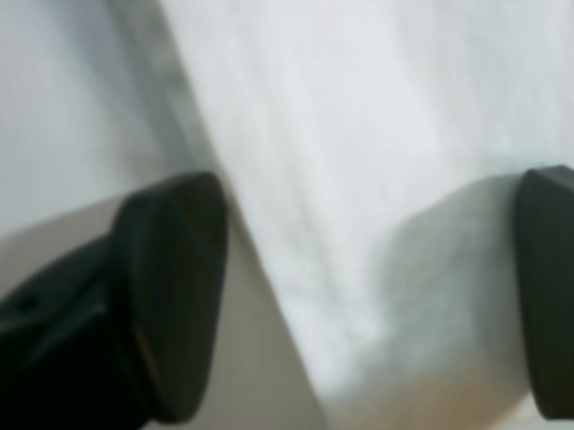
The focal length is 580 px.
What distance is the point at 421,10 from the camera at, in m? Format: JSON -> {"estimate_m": 0.110}
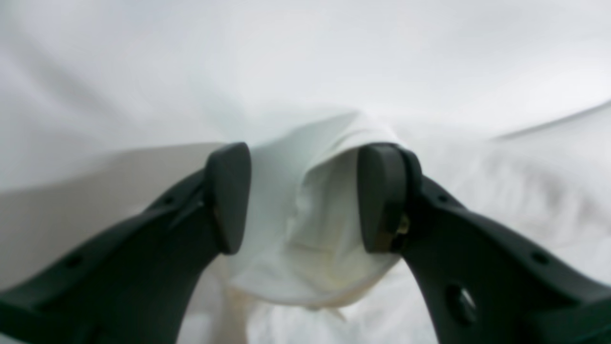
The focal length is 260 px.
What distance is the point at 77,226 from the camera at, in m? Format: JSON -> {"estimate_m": 0.124}
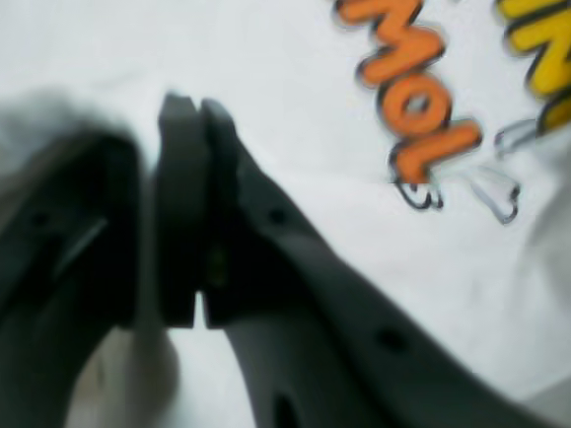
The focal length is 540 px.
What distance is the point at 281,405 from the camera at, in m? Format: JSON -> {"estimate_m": 0.085}
